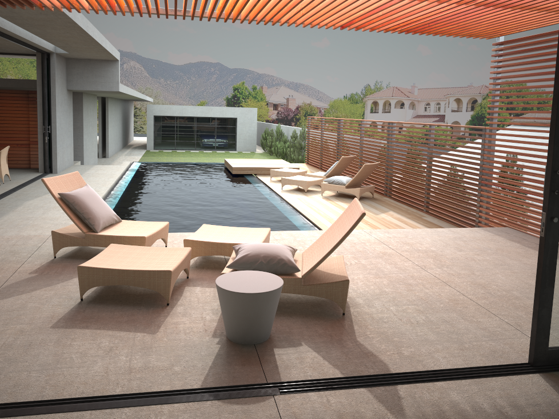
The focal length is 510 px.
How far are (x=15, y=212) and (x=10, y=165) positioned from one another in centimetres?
1024

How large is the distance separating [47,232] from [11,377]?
16.2ft

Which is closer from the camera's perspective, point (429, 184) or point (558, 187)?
point (558, 187)

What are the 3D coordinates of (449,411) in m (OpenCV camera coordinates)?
(0.90, 1.07, 2.77)

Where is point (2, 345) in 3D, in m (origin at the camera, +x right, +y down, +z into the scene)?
(-1.81, 0.89, 3.36)

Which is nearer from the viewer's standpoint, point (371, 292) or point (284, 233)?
point (371, 292)

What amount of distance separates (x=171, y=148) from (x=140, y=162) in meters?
14.2

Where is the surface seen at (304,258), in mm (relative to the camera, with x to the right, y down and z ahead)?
(223, 425, 4478)

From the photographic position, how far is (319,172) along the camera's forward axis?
1358cm

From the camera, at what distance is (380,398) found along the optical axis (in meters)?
2.88

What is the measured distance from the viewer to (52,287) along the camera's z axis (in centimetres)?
442

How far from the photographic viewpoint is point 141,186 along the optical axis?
39.6ft

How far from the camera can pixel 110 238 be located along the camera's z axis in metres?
5.12

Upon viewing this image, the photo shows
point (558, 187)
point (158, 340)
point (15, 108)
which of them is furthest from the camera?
point (15, 108)

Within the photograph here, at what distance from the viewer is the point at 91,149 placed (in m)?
19.3

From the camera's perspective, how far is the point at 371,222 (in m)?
8.87

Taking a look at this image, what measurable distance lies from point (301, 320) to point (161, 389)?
1308mm

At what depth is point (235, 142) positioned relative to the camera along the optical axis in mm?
31878

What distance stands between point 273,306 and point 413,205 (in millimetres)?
7624

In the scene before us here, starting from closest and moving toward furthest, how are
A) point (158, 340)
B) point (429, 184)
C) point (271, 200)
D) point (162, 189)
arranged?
point (158, 340) → point (429, 184) → point (271, 200) → point (162, 189)

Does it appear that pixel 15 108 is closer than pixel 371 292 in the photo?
No

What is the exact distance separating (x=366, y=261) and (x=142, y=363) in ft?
9.69

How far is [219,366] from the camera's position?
126 inches
